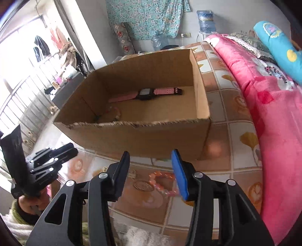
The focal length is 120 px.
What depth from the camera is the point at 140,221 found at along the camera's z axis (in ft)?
0.470

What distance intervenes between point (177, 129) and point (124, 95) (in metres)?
0.281

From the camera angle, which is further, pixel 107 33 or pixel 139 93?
pixel 107 33

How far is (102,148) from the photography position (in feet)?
0.763

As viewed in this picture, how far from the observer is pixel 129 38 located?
1.530m

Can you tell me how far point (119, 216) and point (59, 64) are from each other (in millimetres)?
2357

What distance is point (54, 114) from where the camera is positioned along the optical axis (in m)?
1.722

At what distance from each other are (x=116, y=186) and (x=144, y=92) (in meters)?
0.281

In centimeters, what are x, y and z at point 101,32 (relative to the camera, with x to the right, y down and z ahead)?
(-74.7, -143.8, 127.8)

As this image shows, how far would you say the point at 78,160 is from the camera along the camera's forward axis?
0.846 feet

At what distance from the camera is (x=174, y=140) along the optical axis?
5.49 inches

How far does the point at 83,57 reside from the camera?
1454 mm

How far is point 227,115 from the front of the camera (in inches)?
8.07

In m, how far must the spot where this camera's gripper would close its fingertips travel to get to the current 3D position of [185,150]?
0.057

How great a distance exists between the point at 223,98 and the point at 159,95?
172mm

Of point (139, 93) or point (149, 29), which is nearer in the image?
point (139, 93)

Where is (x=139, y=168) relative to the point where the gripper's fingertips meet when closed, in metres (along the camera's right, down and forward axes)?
(-0.021, 0.046, 0.079)

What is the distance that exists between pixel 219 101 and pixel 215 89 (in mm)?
48

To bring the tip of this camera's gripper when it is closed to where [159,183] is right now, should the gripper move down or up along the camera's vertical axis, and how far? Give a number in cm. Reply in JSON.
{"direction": "down", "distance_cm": 6.1}

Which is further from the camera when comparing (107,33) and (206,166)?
(107,33)

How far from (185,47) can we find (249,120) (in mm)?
543

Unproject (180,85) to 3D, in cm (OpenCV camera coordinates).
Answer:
(8.9, -11.2, 31.4)

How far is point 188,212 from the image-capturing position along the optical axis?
0.444ft

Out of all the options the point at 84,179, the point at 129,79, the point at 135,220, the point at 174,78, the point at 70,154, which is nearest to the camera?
the point at 135,220

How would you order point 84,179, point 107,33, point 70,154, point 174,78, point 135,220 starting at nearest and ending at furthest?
point 135,220
point 70,154
point 84,179
point 174,78
point 107,33

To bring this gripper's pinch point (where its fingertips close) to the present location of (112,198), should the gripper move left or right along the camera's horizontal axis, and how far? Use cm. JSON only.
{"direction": "left", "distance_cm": 2.6}

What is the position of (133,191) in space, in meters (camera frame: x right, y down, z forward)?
(-0.030, 0.119, 0.182)
